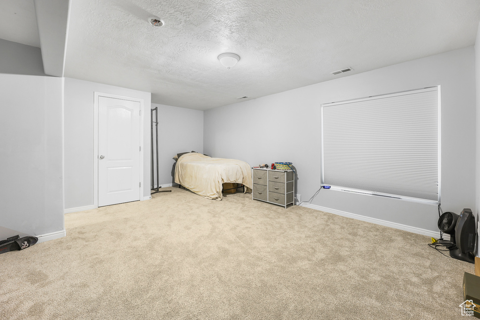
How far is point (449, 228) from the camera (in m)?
2.322
